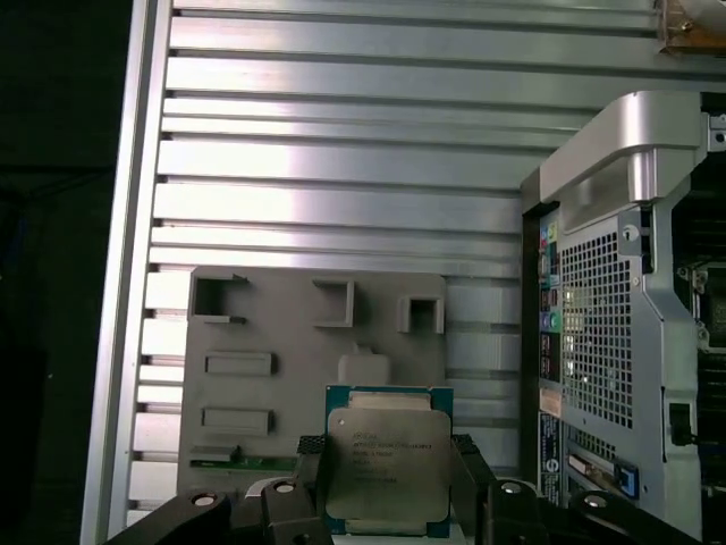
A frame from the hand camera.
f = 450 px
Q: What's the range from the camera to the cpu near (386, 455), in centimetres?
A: Somewhere near 15.2 cm.
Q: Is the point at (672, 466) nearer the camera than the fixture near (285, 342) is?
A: yep
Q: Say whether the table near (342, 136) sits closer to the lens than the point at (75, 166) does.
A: yep
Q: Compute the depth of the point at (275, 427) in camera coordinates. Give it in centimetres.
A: Its depth is about 37.2 cm.
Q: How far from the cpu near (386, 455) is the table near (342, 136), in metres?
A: I'd say 0.315 m.
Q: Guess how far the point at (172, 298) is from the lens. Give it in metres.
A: Looks like 0.390 m.
